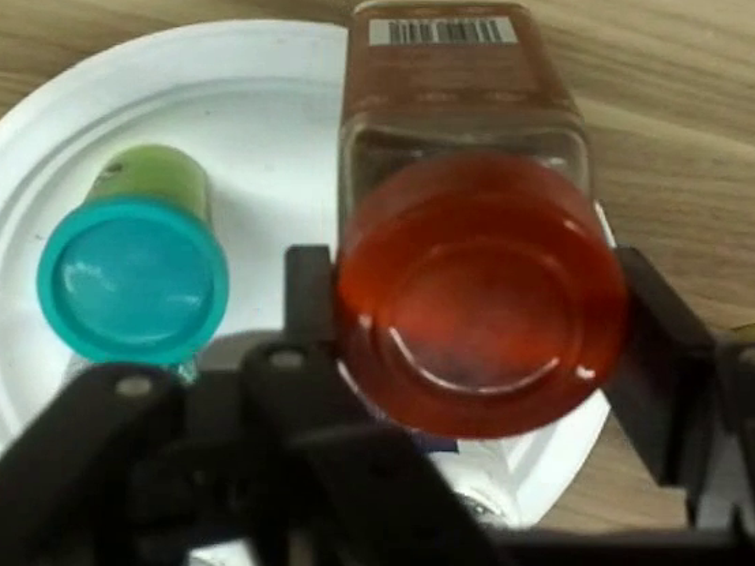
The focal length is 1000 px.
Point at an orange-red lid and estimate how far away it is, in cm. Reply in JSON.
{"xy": [481, 280], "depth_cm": 14.6}
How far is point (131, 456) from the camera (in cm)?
10.6
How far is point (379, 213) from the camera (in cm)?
15.1
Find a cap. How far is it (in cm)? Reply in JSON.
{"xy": [131, 266], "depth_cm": 26.6}
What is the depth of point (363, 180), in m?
0.169
